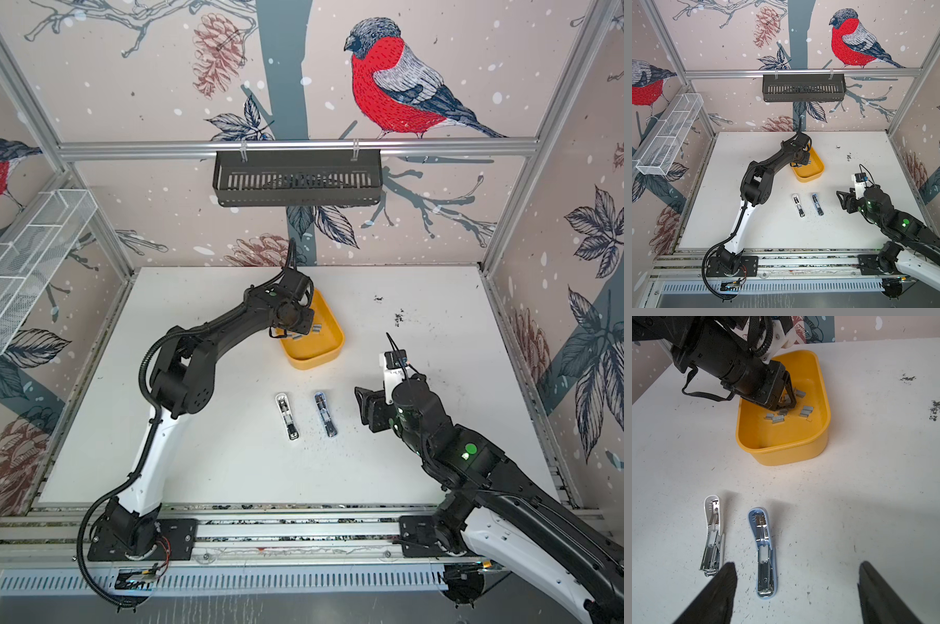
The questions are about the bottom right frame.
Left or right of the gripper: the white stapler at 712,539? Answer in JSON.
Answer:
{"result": "left"}
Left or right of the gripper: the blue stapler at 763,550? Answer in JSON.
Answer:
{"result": "left"}
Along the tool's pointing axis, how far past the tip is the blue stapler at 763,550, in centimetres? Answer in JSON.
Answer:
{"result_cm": 12.2}
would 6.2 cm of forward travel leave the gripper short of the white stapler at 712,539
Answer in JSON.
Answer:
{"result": true}
